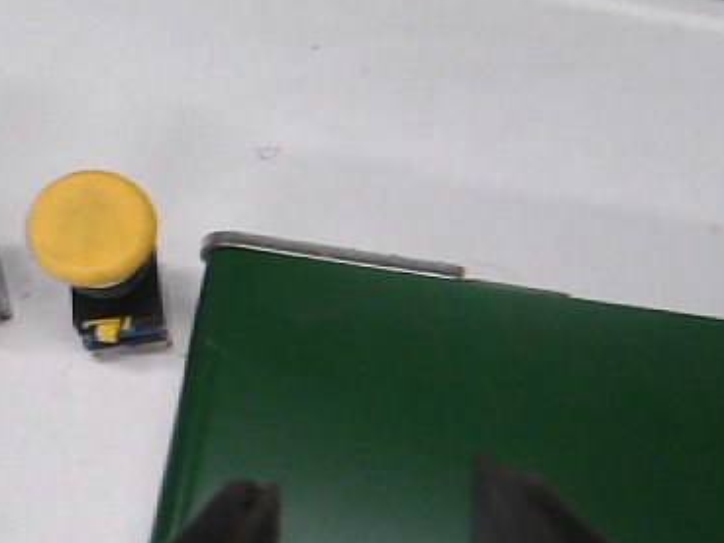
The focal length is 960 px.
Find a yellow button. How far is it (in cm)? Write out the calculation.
Position in the image: (93, 222)
Edges: (28, 229), (155, 229)
Span in pixels = 155 - 28 = 127 px
Actual span ~ 3.7 cm
Depth = focal length * actual span / span in pixels = 960 * 3.7 / 127 = 28.0 cm
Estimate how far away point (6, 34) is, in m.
0.399
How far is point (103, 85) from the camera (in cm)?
39.2
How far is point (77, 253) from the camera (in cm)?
28.6
